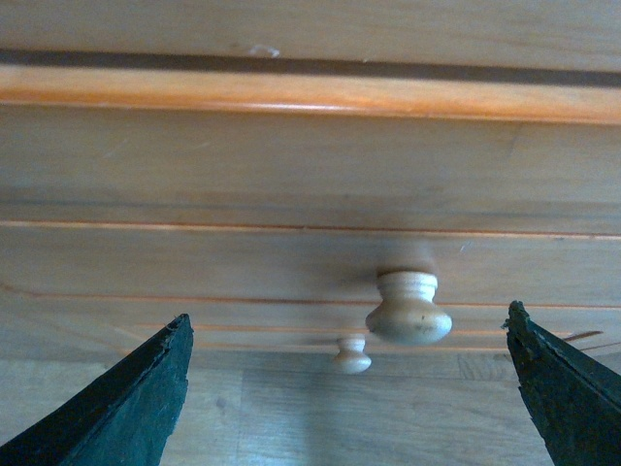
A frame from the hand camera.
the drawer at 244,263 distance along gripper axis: 0.5 inches
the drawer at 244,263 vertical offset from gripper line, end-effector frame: 0.4 inches up
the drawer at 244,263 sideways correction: 1.0 inches left
